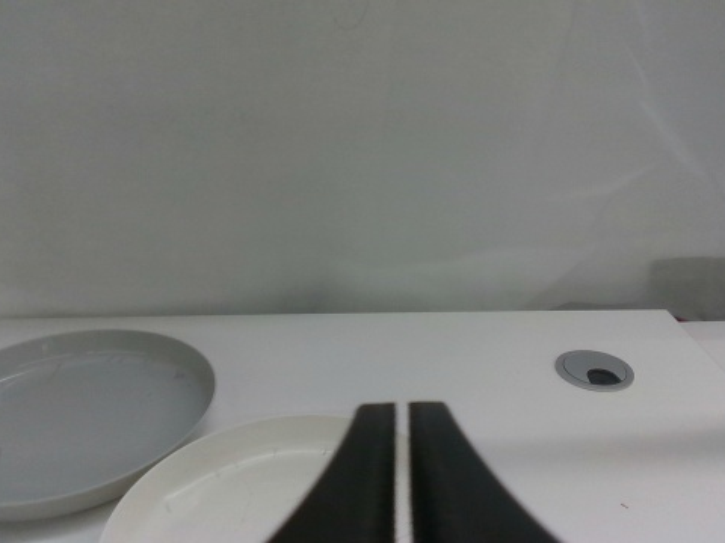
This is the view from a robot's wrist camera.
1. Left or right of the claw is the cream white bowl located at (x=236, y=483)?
Left
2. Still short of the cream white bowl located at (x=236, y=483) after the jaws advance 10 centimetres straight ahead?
Yes
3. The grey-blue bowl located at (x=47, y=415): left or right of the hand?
Left
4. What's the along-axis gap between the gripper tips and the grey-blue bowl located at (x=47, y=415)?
28.3 centimetres
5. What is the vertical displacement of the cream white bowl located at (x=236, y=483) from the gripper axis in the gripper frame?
Down: 17.3 centimetres
